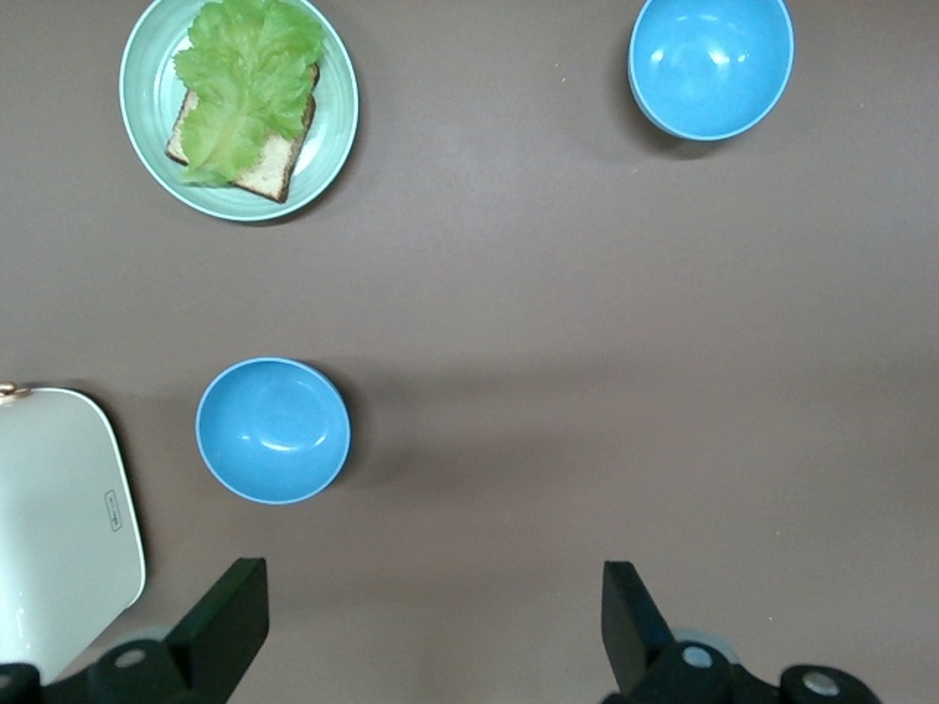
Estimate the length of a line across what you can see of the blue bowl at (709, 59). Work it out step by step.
True size ≈ 12.9 cm
Opposite edges: (630, 70), (790, 70)
Apparent size = 790 - 630 = 160 px
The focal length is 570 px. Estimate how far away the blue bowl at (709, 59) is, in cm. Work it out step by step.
Distance from the camera = focal length · true size / apparent size = 570 · 12.9 / 160 = 46.0 cm
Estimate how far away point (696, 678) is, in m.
0.098
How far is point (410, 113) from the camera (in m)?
0.506
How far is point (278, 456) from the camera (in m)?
0.543
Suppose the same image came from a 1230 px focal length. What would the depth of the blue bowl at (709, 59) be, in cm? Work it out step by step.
Distance from the camera = focal length · true size / apparent size = 1230 · 12.9 / 160 = 99.2 cm
